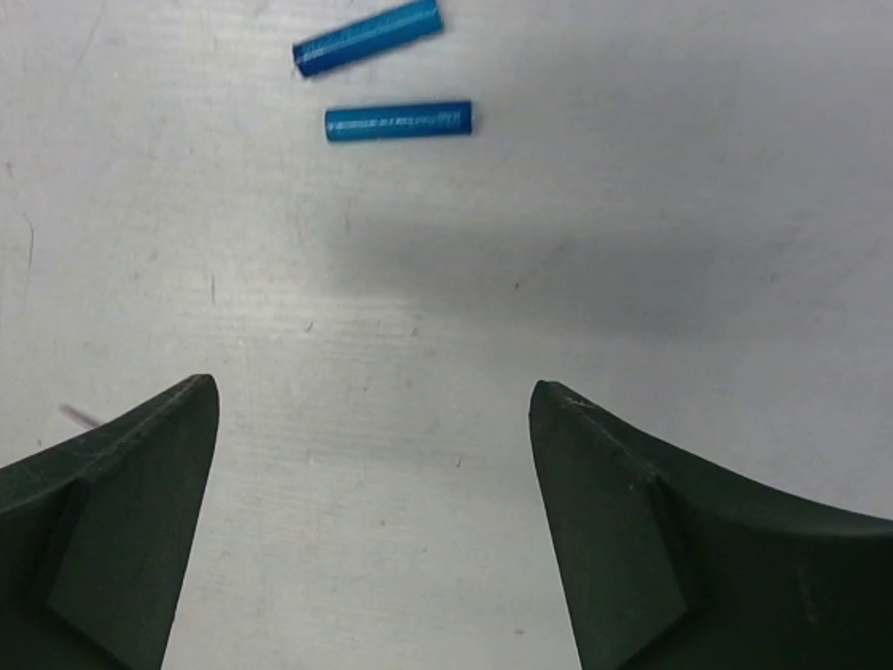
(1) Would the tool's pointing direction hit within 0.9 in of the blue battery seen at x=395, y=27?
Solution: no
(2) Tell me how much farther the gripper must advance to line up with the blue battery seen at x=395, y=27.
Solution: Approx. 3.5 in.
